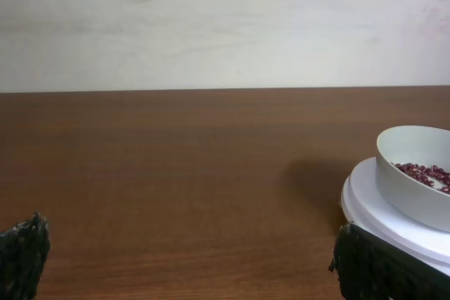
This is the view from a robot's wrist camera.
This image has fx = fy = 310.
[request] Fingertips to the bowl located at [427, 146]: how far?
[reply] Around 336 mm, I'd say.
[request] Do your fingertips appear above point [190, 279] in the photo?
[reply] Yes.
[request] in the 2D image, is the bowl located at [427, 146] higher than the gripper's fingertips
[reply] Yes.
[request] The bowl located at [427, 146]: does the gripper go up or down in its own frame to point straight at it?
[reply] The gripper should go down.
